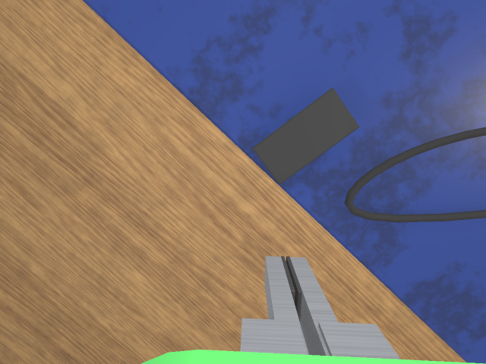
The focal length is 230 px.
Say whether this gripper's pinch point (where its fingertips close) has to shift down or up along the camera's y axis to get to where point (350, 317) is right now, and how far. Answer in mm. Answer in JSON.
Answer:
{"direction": "down", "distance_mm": 470}

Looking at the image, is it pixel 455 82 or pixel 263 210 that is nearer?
pixel 455 82

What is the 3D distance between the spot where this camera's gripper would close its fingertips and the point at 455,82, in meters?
0.18

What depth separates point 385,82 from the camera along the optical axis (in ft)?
0.53

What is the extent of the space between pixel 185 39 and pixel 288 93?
0.08 metres

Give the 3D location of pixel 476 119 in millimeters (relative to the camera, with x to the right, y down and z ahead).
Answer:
(169, -45, 164)

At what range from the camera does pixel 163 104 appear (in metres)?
0.78

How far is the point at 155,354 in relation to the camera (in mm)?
924

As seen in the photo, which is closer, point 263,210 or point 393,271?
point 393,271

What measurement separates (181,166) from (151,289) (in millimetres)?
495

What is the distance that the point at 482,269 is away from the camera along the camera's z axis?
7.08 inches

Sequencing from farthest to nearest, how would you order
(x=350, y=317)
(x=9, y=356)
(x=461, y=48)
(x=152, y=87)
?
(x=9, y=356) > (x=350, y=317) > (x=152, y=87) > (x=461, y=48)

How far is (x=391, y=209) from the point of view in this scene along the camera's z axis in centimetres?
17.6

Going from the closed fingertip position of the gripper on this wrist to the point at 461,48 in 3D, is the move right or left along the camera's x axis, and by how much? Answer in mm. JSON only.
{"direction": "right", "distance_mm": 129}

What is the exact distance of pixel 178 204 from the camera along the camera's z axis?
82.8 centimetres

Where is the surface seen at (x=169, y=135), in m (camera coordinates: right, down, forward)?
(-0.256, -0.163, 0.793)

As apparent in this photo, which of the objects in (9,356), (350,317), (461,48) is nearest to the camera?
(461,48)

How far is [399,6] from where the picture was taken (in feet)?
0.51

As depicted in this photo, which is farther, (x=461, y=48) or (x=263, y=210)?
(x=263, y=210)

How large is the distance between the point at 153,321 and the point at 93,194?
549mm

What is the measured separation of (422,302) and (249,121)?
0.20 metres

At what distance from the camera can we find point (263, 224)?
0.83 meters

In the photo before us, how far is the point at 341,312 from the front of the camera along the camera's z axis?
0.86 m

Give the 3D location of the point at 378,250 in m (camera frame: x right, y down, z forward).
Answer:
(0.108, 0.054, 0.181)

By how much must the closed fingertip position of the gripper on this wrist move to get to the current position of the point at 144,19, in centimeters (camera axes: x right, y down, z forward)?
(-9.4, -16.5, 3.8)

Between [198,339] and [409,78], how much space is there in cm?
106.6

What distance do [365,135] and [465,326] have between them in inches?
7.14
